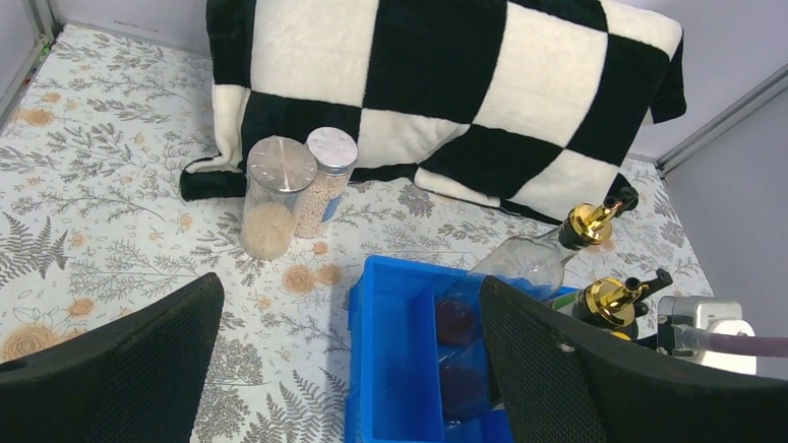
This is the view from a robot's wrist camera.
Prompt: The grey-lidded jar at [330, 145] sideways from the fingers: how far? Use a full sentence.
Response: I need to move sideways to line up with the grey-lidded jar at [330, 145], and the move is 0.028 m left.

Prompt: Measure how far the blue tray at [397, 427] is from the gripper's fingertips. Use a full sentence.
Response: Right now, the blue tray at [397, 427] is 0.387 m from the gripper tips.

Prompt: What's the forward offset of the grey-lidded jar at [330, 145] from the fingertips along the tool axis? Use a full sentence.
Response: The fingertips would draw level with the grey-lidded jar at [330, 145] after a forward move of 0.287 m.

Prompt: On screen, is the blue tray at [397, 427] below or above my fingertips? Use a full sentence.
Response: In the camera image, the blue tray at [397, 427] is below the fingertips.

